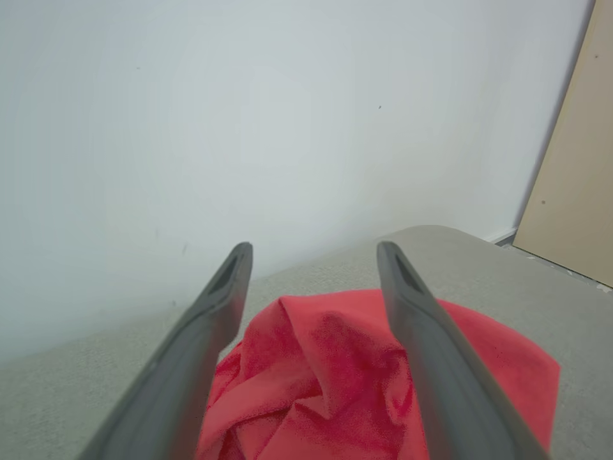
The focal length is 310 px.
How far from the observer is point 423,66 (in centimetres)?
63.9

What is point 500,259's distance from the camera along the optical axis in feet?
1.762

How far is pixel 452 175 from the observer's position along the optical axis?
0.836 m

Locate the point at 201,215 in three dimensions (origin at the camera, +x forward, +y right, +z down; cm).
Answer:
(48.1, -16.1, -2.2)

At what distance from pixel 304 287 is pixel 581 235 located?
3.745ft

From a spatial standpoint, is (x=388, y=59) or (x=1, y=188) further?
(x=388, y=59)

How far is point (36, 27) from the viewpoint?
0.313 meters

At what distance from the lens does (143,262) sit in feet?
1.488

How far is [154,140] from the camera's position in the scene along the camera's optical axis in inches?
16.22

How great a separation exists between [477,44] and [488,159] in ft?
1.096

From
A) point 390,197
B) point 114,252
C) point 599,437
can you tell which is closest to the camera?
point 599,437

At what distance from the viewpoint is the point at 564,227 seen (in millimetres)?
1067

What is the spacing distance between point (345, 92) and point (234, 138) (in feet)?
0.722

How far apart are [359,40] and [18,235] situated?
1.873 feet

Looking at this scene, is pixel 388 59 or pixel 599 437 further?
pixel 388 59

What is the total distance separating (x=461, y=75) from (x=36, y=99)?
0.784 meters

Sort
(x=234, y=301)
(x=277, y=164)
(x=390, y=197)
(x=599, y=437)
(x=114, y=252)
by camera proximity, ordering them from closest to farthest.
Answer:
(x=234, y=301)
(x=599, y=437)
(x=114, y=252)
(x=277, y=164)
(x=390, y=197)

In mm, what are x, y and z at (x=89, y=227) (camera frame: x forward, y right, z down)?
(399, -281, -4)

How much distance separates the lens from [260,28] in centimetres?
44.0

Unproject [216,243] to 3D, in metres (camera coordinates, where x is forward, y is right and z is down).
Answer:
(0.510, -0.148, 0.022)

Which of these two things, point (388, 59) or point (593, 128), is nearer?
point (388, 59)

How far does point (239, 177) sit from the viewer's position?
0.496 m

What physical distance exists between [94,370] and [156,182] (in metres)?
0.254
